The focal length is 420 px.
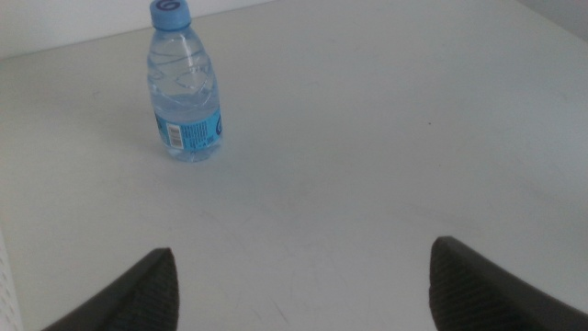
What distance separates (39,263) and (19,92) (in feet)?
0.850

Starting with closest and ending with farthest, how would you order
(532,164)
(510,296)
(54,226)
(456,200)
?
(510,296) < (54,226) < (456,200) < (532,164)

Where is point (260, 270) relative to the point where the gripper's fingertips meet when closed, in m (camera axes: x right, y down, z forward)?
(-0.033, 0.062, 0.249)

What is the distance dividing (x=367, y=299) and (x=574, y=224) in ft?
0.770

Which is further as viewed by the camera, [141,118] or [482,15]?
[482,15]

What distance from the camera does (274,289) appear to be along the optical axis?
14.03 inches

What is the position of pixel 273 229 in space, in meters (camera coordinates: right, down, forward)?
(-0.020, 0.062, 0.398)

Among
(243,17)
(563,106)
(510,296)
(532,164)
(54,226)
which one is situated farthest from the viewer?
(243,17)

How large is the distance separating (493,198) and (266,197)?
0.777ft

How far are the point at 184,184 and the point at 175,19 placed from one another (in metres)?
0.165

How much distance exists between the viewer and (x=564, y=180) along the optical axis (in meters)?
0.460

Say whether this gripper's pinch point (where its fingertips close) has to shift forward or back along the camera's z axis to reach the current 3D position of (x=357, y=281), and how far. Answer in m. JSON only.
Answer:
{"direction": "forward", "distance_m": 0.245}

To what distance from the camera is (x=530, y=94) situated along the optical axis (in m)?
0.564

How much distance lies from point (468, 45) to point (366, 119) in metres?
0.252

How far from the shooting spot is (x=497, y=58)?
0.619 m

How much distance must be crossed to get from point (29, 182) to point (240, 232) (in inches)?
8.76

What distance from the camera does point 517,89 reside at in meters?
0.569

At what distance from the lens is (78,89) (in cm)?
52.4

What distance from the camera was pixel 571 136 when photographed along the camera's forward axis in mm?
510

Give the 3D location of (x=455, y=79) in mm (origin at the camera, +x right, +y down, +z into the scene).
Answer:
(223, -118, 578)

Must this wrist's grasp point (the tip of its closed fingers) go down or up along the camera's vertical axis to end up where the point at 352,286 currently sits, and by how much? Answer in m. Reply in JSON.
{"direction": "down", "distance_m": 0.074}

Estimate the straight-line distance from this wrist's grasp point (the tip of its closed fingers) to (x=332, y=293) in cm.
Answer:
25.1

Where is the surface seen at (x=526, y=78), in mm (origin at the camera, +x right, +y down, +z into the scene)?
(327, -121, 588)

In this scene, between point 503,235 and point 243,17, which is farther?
point 243,17

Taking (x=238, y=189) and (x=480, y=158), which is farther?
(x=480, y=158)

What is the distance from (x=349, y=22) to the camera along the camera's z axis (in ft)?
2.200

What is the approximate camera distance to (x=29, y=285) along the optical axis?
1.146 feet
